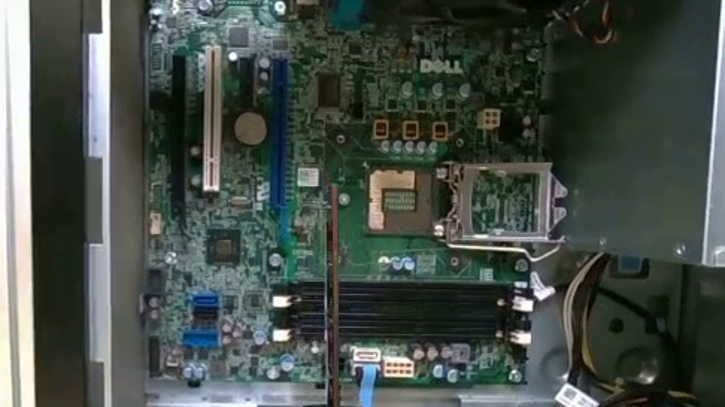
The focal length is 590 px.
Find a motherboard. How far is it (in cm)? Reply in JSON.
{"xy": [279, 102], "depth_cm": 36.0}
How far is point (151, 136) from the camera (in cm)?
36.7
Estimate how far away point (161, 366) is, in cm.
38.0
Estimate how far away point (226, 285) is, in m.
0.376
